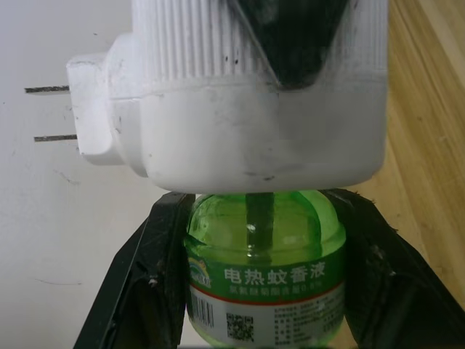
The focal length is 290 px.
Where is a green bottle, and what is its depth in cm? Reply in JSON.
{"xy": [262, 310], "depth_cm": 5.9}
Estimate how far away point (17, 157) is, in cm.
19.2
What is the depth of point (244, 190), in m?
0.053
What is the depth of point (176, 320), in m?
0.065
